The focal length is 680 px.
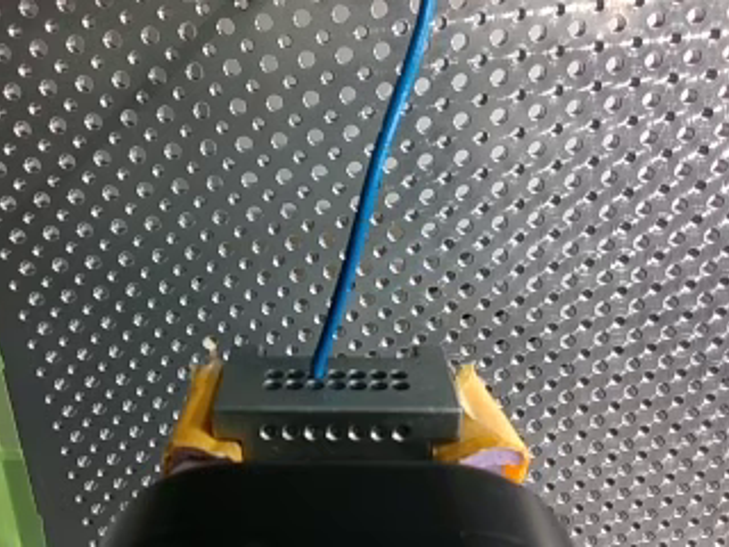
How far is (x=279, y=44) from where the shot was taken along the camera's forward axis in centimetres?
36.1

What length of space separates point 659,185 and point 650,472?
19.8 cm

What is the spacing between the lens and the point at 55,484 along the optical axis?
45.8cm

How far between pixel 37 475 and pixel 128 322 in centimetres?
13.8

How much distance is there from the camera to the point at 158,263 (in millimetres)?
402

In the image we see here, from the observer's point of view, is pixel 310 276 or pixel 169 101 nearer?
pixel 169 101

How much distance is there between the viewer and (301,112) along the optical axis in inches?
14.71

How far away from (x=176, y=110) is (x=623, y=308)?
28.5cm

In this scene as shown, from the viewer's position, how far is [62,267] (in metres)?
0.401

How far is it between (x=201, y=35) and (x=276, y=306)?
158 millimetres

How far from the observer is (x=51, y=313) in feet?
1.349

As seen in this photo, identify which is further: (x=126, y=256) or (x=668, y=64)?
(x=126, y=256)

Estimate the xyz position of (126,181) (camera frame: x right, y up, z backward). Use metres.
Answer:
(-0.135, 0.052, -0.384)

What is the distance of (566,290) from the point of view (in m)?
0.418

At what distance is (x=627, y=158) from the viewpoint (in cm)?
39.0

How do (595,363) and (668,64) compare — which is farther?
(595,363)

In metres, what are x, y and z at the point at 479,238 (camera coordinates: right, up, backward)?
(0.067, 0.020, -0.404)
